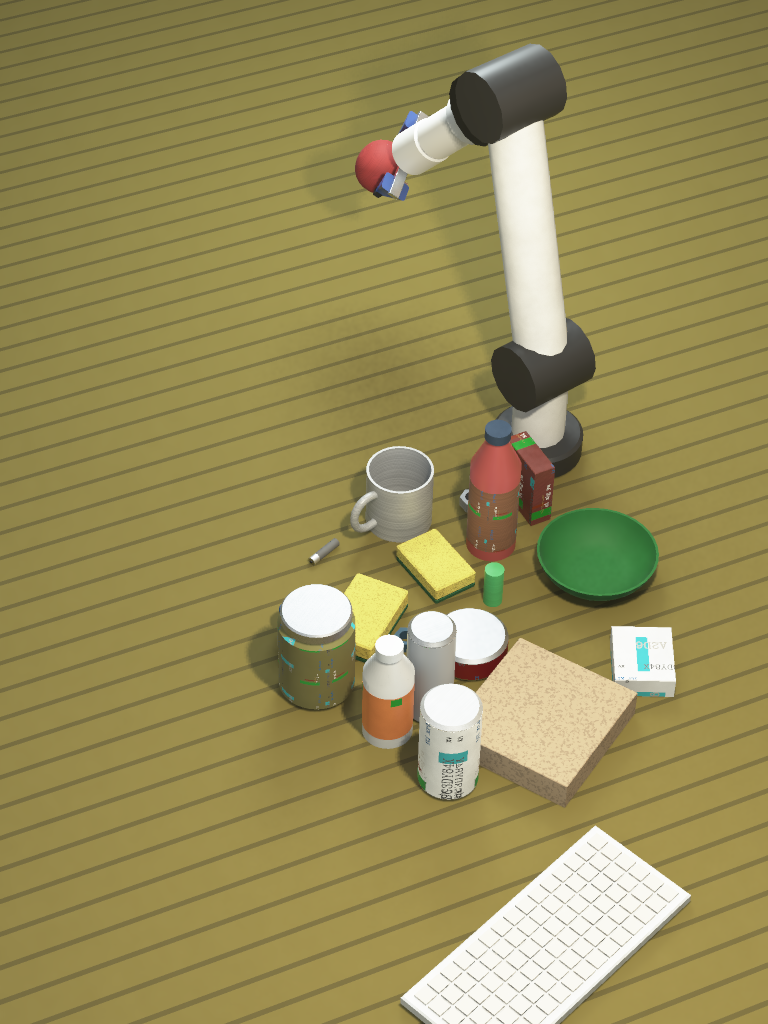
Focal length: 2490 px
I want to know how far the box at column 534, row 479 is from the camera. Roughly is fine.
Around 2.9m
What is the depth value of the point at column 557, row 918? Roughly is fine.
Around 2.6m
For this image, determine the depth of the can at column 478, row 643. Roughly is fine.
Around 2.8m
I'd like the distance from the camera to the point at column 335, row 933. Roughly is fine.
Around 2.6m
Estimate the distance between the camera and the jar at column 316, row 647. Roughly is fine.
Around 2.7m
